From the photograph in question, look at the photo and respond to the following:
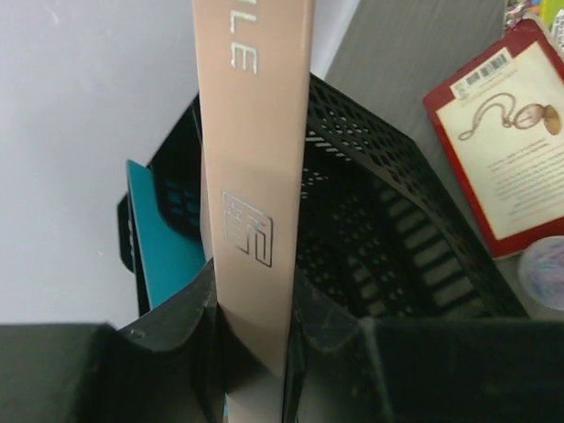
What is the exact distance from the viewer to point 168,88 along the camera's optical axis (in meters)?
0.54

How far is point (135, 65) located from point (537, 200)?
0.48m

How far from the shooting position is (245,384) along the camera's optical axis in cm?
11.3

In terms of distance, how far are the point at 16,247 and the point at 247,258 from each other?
1.760 feet

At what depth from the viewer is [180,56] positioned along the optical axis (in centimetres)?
52.9

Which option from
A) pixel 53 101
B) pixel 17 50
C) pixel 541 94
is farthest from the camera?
pixel 53 101

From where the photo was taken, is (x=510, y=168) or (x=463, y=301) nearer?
(x=510, y=168)

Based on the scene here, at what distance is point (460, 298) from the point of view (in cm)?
42.8

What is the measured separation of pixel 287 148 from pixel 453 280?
1.358 feet

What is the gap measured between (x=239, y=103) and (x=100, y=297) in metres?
0.61

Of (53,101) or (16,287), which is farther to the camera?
(16,287)

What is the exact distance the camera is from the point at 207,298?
97 mm

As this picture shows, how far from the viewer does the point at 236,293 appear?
100 millimetres

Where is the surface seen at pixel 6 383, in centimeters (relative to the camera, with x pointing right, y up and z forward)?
(-2.2, -1.4, 3.0)

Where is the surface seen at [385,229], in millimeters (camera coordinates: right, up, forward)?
(129, -23, 508)

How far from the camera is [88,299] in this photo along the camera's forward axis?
1.943ft

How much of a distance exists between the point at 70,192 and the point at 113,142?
0.291 ft

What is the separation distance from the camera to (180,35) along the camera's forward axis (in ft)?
1.70

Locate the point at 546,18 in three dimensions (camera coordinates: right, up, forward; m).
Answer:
(0.258, 0.189, 0.401)

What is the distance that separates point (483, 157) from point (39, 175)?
1.703ft

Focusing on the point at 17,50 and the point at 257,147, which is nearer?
the point at 257,147

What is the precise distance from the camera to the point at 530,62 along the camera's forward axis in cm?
38.1

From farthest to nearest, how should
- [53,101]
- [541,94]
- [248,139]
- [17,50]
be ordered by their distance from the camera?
[53,101] > [17,50] > [541,94] > [248,139]
